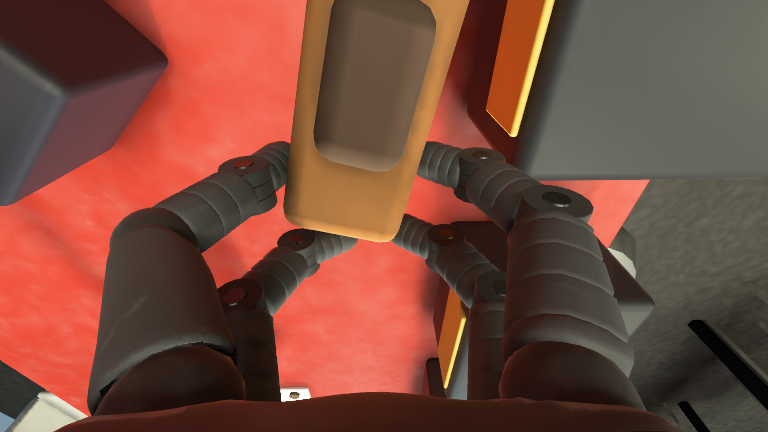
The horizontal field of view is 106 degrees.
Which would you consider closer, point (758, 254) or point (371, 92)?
point (371, 92)

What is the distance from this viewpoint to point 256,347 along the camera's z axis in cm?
8.5

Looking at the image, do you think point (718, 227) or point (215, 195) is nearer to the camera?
point (215, 195)

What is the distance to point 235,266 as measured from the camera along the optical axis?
0.43 meters

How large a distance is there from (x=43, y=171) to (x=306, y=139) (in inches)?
10.53

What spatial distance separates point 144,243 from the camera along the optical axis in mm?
63

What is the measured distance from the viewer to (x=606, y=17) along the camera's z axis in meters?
0.14

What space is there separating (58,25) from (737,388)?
412.7 centimetres

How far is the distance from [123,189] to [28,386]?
3.36 metres

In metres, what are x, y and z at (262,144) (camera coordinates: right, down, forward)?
(-0.133, -0.078, 0.319)

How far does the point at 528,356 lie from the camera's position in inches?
1.78

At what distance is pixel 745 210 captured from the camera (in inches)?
51.43

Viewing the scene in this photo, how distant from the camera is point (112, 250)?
65 millimetres

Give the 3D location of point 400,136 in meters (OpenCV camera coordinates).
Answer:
(0.005, -0.024, 0.089)

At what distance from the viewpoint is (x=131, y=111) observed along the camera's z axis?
276 mm

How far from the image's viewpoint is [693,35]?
0.464ft

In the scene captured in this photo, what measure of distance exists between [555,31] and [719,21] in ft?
0.24

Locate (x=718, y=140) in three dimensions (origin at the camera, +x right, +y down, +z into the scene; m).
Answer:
(0.199, -0.045, 0.174)

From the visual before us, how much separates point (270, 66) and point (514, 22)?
0.21 m

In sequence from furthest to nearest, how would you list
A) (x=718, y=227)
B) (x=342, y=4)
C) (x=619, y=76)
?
(x=718, y=227) → (x=619, y=76) → (x=342, y=4)

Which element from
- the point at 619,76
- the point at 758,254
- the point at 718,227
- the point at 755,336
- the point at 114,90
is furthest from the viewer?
the point at 755,336

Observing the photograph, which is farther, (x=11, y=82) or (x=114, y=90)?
(x=114, y=90)
